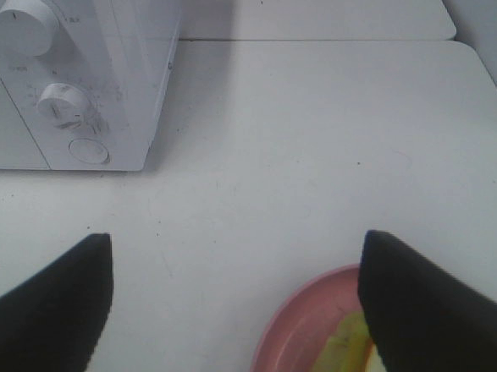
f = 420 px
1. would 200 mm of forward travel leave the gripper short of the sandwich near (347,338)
no
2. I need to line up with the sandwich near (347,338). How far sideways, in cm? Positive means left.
-8.0
